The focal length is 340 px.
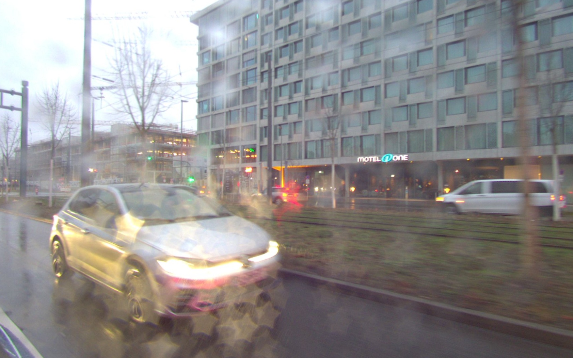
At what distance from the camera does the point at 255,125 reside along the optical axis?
183 ft

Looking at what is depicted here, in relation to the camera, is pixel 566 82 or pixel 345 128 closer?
pixel 566 82

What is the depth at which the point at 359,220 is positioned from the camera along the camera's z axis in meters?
12.3

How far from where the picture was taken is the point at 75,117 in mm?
18158

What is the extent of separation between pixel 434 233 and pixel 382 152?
31.4 m

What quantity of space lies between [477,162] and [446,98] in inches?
281

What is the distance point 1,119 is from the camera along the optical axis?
921 inches

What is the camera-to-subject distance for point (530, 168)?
3218cm

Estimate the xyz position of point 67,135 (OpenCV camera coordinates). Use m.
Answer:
(-11.96, -2.31, 18.32)

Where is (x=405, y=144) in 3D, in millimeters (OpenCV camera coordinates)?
(13132, -3662, 37692)

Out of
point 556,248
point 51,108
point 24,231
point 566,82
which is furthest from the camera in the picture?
point 51,108

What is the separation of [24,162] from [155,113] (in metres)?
14.9

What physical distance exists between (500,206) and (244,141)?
150 feet

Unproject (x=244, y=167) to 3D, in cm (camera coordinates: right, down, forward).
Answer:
(-700, -195, 5710)

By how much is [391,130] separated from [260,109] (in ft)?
70.6

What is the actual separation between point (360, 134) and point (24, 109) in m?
32.5

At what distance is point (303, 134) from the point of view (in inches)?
1834

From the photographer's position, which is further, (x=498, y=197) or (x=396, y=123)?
(x=396, y=123)

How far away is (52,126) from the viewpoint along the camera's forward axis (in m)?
17.7

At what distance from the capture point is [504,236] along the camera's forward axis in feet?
27.5

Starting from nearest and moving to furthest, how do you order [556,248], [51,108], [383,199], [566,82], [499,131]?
[556,248], [566,82], [51,108], [499,131], [383,199]

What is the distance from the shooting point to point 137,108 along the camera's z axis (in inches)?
433

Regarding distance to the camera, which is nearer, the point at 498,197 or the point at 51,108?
the point at 498,197
